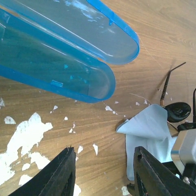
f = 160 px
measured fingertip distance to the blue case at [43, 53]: 13.8 cm
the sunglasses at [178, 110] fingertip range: 24.5 cm
